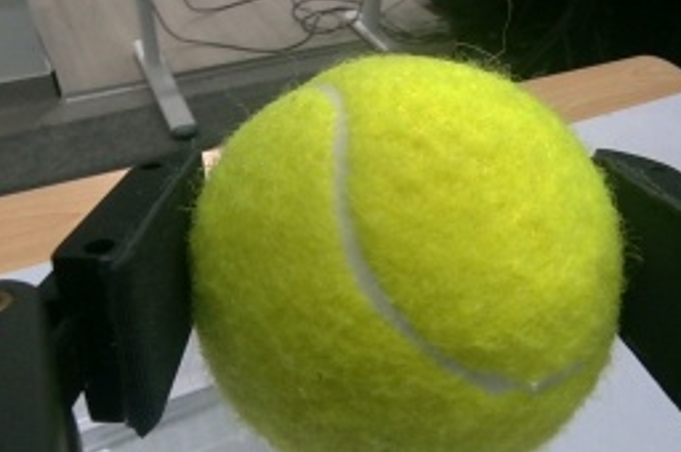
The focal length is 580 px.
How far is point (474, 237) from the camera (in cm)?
7.5
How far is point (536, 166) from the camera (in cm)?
8.1
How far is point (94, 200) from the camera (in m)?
0.42
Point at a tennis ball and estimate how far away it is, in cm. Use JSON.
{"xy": [408, 232], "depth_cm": 7.5}
